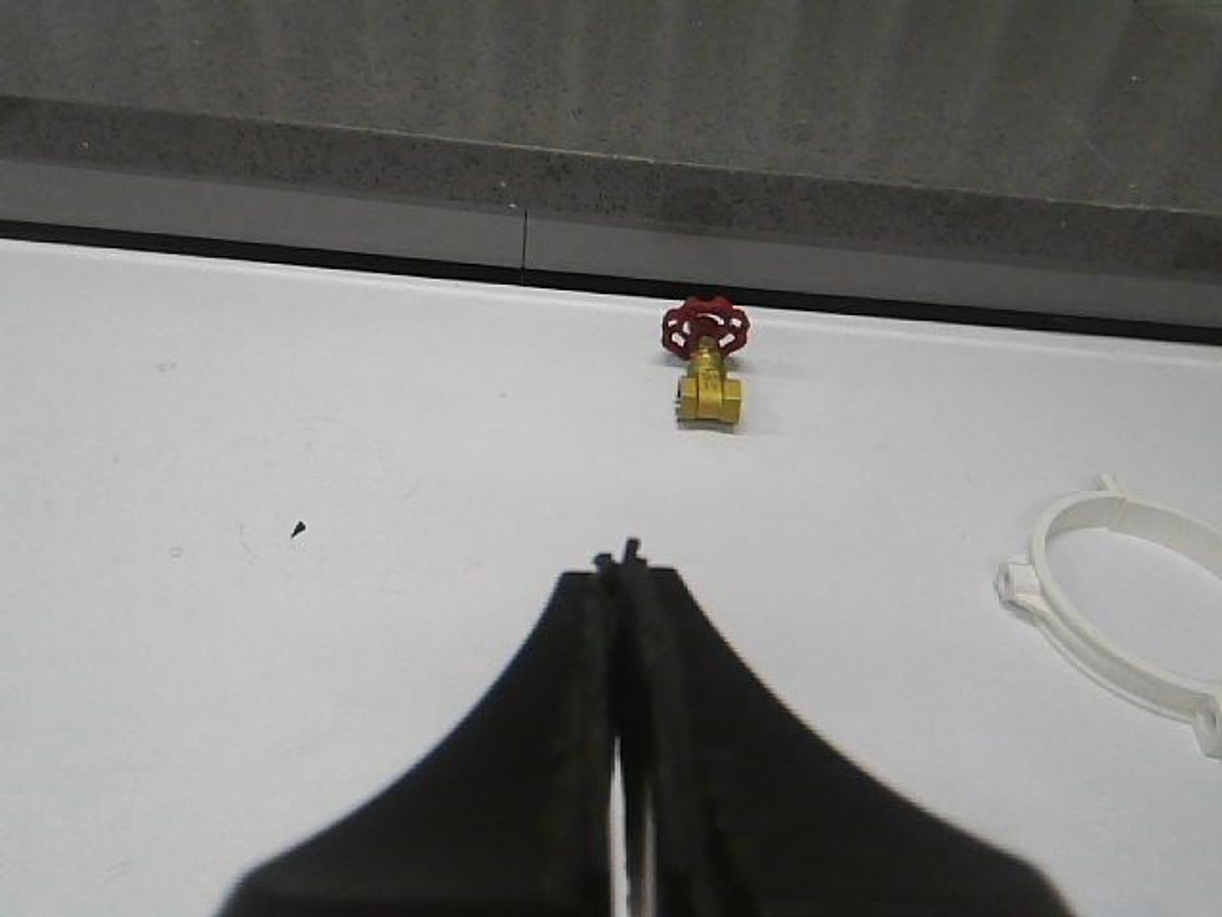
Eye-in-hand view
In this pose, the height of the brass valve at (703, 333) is 4 centimetres.
